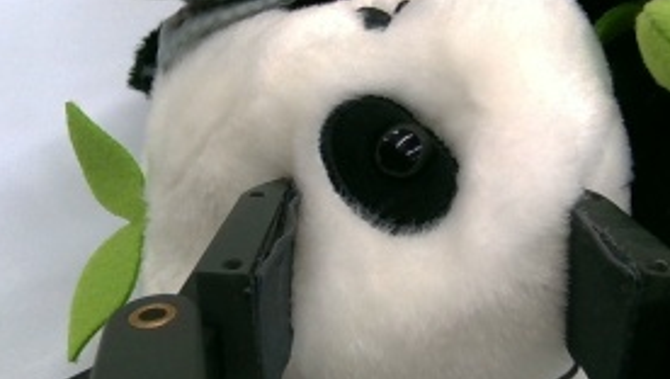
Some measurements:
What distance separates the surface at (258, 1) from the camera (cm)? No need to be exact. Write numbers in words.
Twelve centimetres.

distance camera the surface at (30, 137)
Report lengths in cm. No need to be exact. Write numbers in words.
Nineteen centimetres.

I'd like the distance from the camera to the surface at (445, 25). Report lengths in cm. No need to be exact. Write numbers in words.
Eleven centimetres.

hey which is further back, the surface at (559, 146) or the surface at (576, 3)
The surface at (576, 3).

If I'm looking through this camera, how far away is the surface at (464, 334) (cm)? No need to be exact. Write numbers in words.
Nine centimetres.

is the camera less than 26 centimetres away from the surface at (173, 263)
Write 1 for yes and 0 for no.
1

